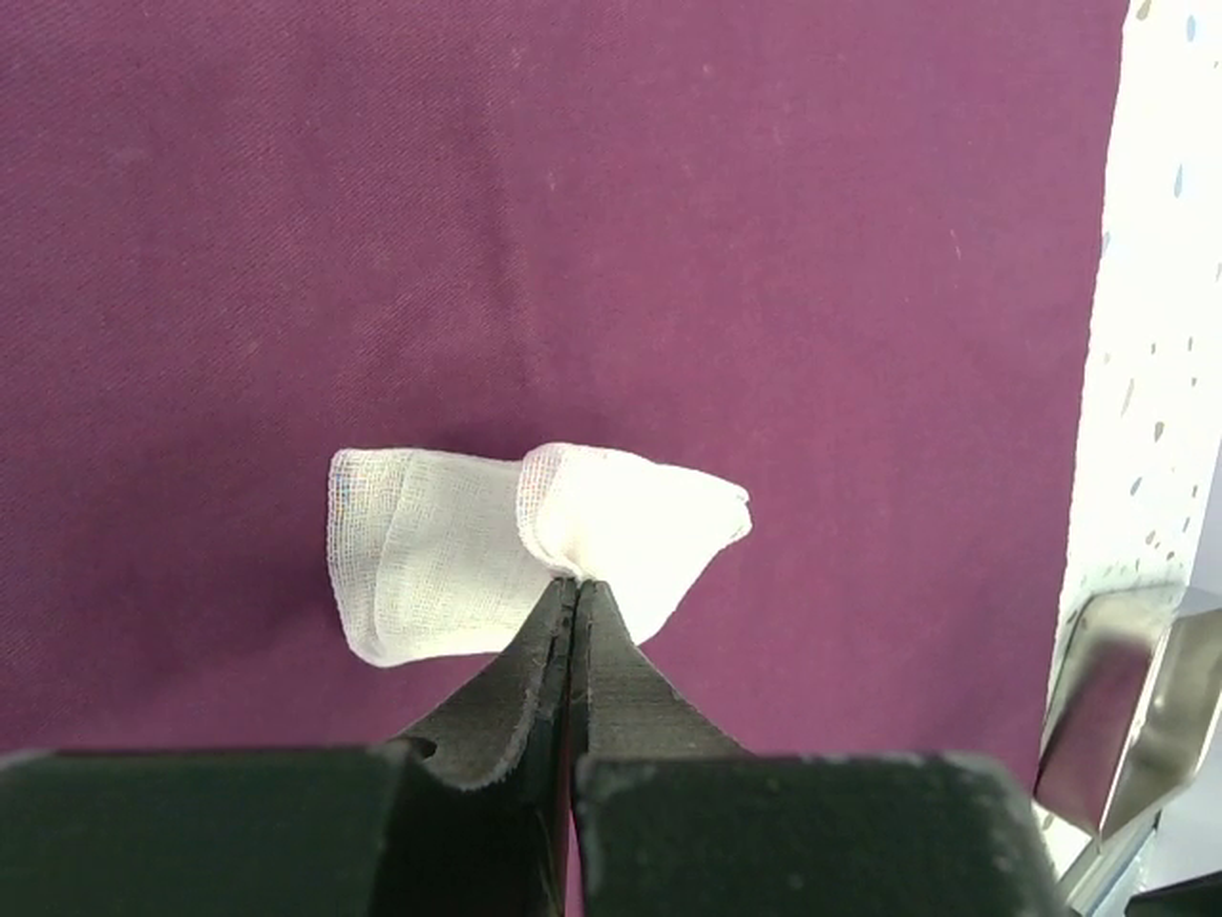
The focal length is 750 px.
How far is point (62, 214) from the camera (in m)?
0.113
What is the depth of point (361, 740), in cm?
16.6
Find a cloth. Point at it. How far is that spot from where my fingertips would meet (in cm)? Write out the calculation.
Where the fingertips would meet: pixel (582, 588), depth ≈ 14.8 cm
Cloth: pixel (447, 543), depth ≈ 16.4 cm
Forward = object depth - fingertip depth = 16.4 - 14.8 = 1.6 cm
Right of the fingertips ≈ -3.1 cm
Down from the fingertips ≈ -0.7 cm
Distance = √(forward² + right² + down²) = √(1.6² + (-3.1)² + (-0.7)²) = 3.6 cm
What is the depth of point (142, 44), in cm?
11.3
